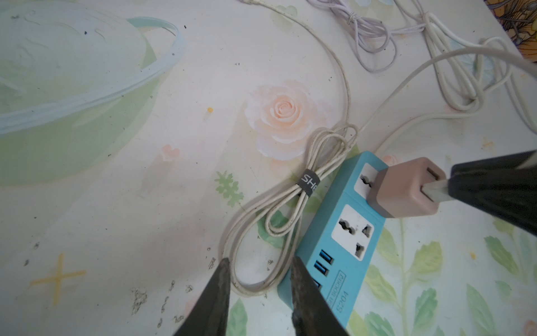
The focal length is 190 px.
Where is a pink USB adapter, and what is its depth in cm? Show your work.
Position in the image: (404, 192)
Endpoints: (404, 162), (408, 216)
Size in pixels = √((408 − 404)² + (216 − 162)²) = 54 px
Real size ≈ 4.3 cm
Distance from the camera = focal length × real size / size in pixels = 190 × 4.3 / 54 = 15.1 cm
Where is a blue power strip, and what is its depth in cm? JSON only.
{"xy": [343, 238], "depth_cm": 16.5}
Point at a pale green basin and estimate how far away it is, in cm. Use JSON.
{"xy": [72, 87], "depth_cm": 18.3}
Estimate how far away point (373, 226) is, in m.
0.176
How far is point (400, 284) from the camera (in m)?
0.195
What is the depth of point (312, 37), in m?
0.277
